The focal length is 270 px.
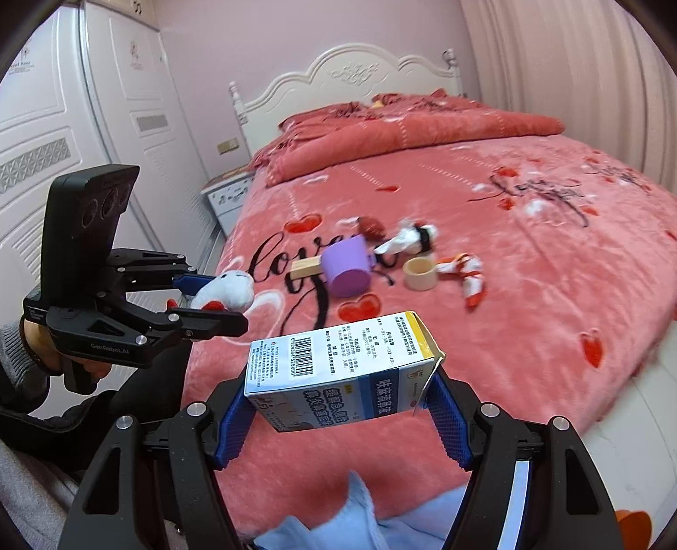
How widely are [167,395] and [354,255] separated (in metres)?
0.31

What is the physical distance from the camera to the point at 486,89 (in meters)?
1.66

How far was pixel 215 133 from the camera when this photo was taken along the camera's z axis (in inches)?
68.41

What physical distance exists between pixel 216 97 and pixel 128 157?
3.460 ft

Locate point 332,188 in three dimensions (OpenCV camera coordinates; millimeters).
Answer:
(-16, -243, 724)

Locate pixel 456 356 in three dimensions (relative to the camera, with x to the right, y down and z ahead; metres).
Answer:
(0.118, 0.080, 0.240)

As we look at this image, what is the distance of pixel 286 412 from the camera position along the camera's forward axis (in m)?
0.09

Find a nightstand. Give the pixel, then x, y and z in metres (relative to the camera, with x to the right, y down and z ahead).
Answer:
[229, 195], at (-0.764, -0.564, 1.707)

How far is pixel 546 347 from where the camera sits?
0.21 meters

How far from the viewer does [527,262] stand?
12.39 inches

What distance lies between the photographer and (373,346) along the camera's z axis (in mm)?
91

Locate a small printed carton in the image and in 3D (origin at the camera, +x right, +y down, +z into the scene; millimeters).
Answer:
[341, 364], at (1, 30, 87)

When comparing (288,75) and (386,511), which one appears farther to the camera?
(288,75)

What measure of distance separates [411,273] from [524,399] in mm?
198

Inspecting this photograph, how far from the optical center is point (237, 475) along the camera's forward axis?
0.19 metres

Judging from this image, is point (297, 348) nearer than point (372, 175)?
Yes

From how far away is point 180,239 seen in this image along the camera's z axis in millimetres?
1311

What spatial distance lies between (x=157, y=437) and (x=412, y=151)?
1075 mm

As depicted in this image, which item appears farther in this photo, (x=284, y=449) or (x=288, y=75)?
(x=288, y=75)

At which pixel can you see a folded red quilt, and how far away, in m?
(406, 130), 0.902 m
